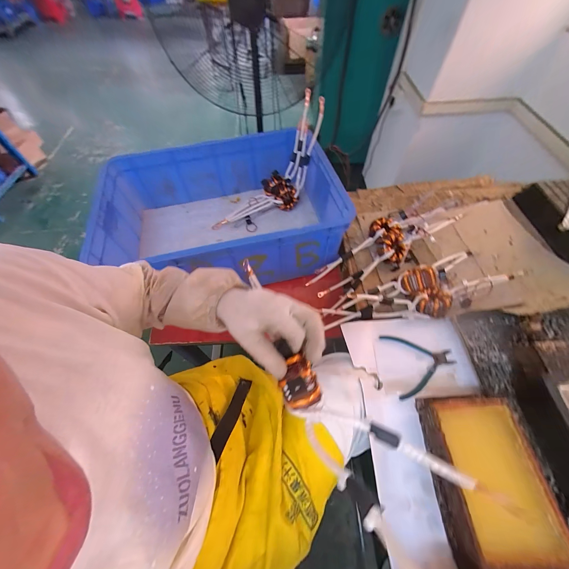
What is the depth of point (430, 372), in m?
0.51
